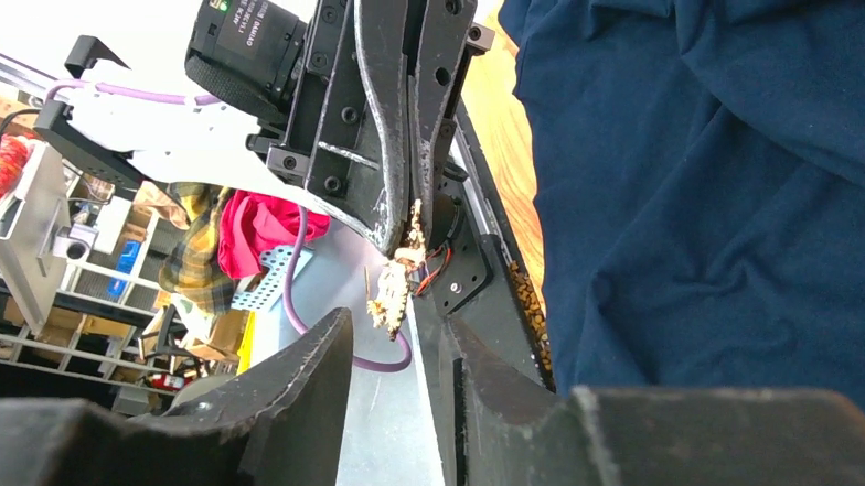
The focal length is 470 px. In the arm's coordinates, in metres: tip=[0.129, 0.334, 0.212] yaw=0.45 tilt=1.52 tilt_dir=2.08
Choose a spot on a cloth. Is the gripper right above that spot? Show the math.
Cloth: at (705, 104)
Going straight down, the gripper lands at: (394, 318)
Gap right in the picture ≈ 0.078 m
Gap up in the picture ≈ 0.181 m
Picture right, in the arm's axes = (cos(yaw), sin(yaw)) = (cos(0.45), sin(0.45)) = (0.900, 0.435)
Picture up, in the arm's axes = (-sin(yaw), cos(yaw)) = (-0.435, 0.900)
Move = gap right * picture right + gap up * picture up = 0.078 * (0.900, 0.435) + 0.181 * (-0.435, 0.900) = (-0.009, 0.197) m
Goal = tip + move = (0.129, 0.334) + (-0.009, 0.197) = (0.120, 0.531) m
Distance to move = sqrt((-0.009)^2 + 0.197^2) = 0.197 m
Lined up (within 0.02 m)? 0.197 >= 0.02, so no
